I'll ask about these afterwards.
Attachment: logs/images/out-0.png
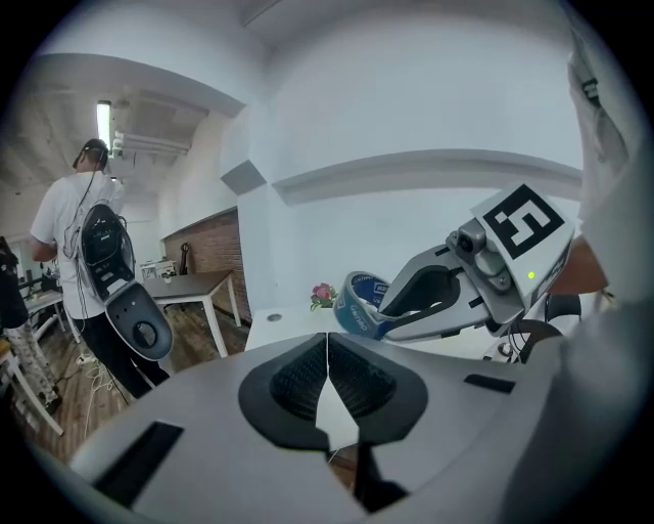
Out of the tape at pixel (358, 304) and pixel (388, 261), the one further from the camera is pixel (388, 261).
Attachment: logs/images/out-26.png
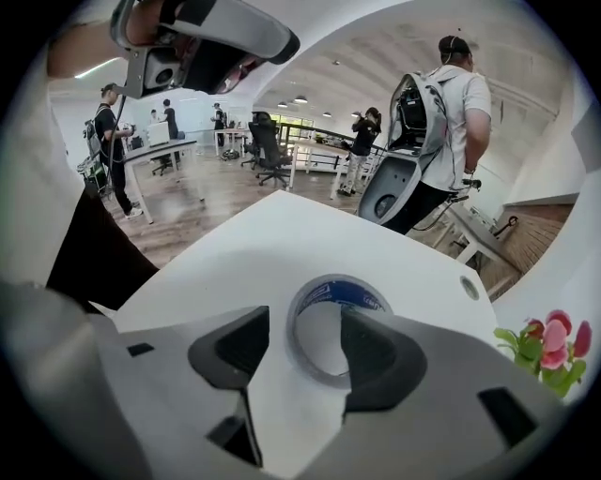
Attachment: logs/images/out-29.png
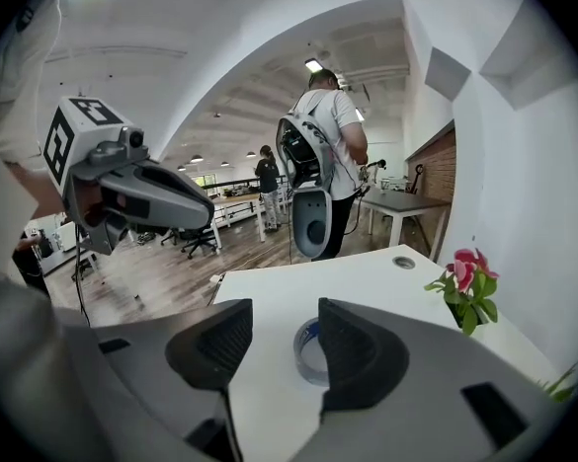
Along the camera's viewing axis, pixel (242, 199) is seven feet out.
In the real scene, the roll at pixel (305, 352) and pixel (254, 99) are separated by fifteen feet, point to point.
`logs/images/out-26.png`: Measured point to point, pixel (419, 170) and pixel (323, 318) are two feet apart.
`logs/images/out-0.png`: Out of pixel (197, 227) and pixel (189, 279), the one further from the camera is pixel (197, 227).
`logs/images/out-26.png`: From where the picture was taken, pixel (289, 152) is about seven feet away.
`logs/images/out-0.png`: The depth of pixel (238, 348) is four feet.
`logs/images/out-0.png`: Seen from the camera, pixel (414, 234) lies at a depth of three feet.
